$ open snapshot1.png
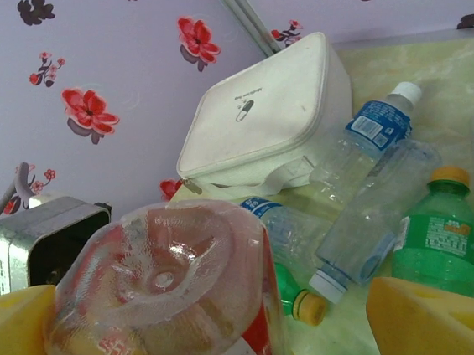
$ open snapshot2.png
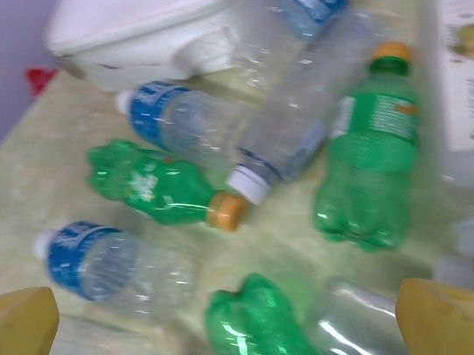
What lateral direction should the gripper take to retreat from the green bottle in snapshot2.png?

right

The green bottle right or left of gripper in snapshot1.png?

right

